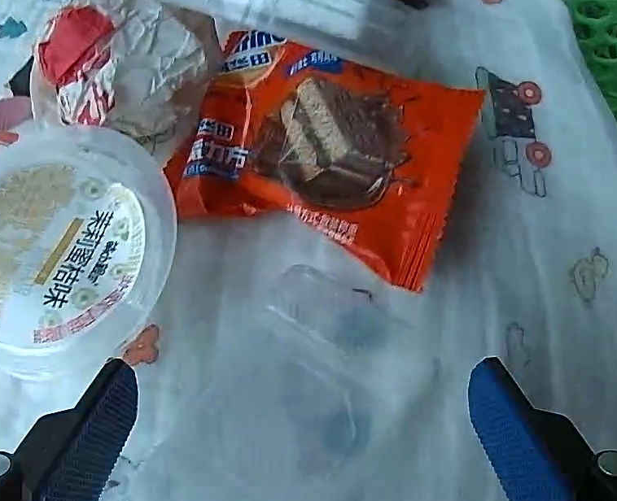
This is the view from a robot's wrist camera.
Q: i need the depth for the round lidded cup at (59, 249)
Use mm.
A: 118
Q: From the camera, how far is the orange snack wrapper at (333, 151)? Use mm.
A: 136
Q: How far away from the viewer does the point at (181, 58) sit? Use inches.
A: 5.1
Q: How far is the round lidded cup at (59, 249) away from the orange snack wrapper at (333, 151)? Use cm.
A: 7.8
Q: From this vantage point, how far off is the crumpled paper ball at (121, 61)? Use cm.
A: 12.4
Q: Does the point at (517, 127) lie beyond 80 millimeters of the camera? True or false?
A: true
